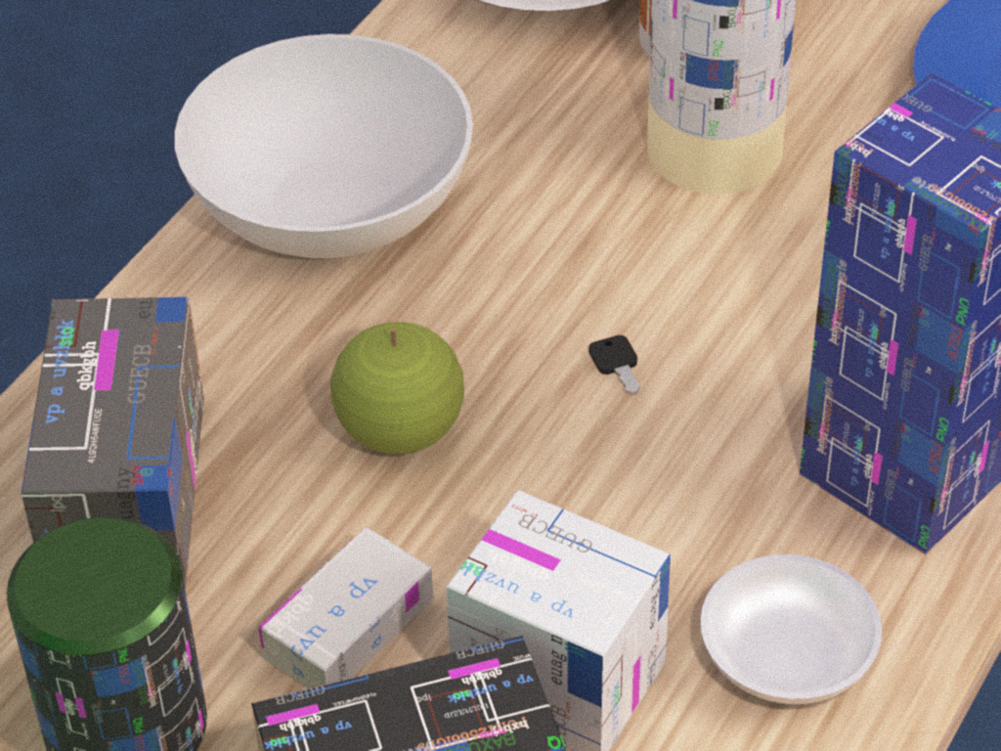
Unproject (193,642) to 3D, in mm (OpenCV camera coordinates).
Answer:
(-134, 117, 1067)

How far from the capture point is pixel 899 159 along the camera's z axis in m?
1.048

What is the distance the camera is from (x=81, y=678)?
3.352 ft

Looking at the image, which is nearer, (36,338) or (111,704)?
(111,704)

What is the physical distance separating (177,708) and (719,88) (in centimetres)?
45.5

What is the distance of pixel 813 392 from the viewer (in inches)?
45.76

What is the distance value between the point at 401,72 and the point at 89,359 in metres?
0.287

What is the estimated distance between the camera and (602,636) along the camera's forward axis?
1042 mm

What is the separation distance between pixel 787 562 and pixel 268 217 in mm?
367

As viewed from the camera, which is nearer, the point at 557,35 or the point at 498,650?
the point at 498,650

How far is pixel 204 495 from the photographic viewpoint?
1.207 meters

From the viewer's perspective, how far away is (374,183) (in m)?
1.355

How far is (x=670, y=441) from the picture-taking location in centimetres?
122.6

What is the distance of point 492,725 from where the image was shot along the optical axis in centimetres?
101.7

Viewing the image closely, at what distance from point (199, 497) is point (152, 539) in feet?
0.527

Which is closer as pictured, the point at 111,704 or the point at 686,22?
the point at 111,704

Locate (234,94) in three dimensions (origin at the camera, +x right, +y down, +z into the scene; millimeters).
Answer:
(-148, -156, 1355)
